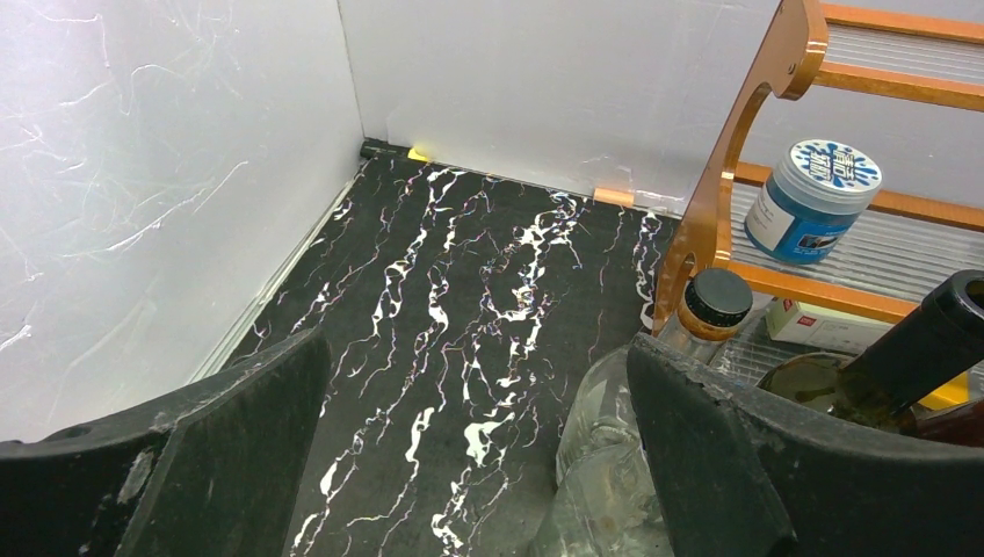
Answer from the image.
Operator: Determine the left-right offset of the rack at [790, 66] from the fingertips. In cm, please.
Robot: Right: 18 cm.
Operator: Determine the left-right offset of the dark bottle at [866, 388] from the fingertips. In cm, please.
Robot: Right: 18 cm.
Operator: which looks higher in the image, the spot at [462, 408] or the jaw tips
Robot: The jaw tips.
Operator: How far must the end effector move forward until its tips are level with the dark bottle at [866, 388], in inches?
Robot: About 1 in.
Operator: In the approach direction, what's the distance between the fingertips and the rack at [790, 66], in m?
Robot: About 0.20 m.
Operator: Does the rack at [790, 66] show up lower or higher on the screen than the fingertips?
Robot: Higher.
